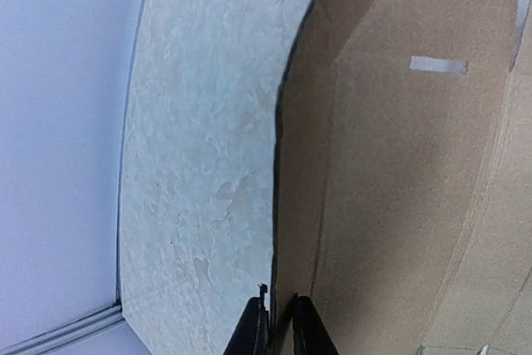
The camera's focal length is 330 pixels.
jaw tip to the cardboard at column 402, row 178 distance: 0.108 metres.
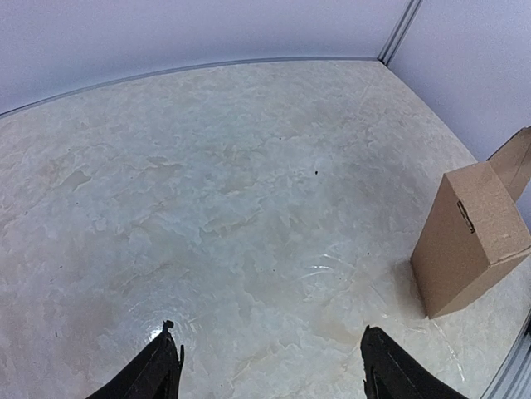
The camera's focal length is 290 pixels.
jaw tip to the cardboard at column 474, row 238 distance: 0.224 metres.
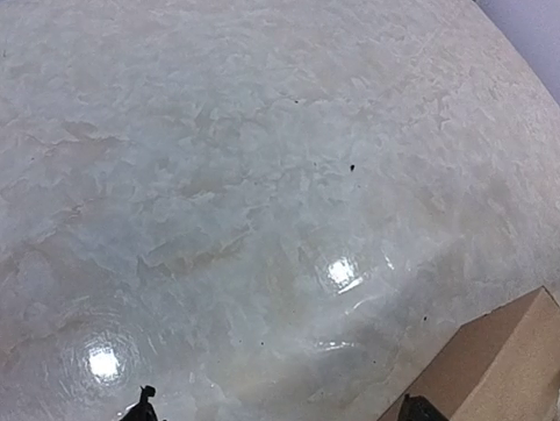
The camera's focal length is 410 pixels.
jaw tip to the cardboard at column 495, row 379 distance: 0.149 metres.
